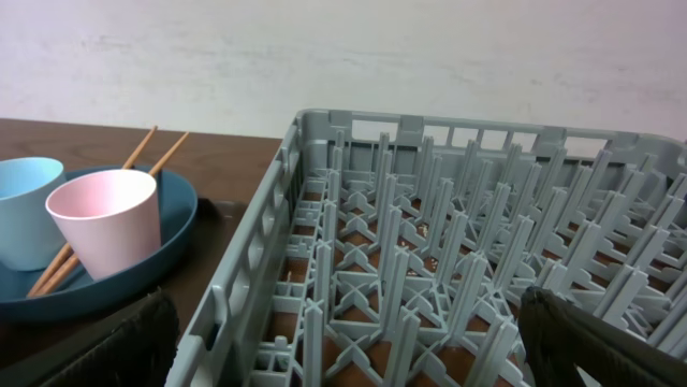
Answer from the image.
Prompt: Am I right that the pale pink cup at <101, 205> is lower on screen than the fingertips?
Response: No.

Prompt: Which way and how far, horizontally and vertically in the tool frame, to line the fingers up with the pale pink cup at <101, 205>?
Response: The sideways and vertical offset from the gripper's axis to the pale pink cup at <101, 205> is 0.211 m left and 0.066 m down.

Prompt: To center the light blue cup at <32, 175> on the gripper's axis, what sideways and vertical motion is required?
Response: It's 0.281 m left and 0.046 m down in the gripper's frame.

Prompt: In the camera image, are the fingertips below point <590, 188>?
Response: Yes.

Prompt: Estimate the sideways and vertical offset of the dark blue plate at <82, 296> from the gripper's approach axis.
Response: Go 0.187 m left and 0.100 m down.

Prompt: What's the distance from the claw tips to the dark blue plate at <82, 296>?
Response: 0.245 m in a straight line.

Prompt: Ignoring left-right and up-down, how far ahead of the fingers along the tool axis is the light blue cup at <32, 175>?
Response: About 0.217 m.

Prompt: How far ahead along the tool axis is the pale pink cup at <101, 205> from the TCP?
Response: I'd say 0.197 m.

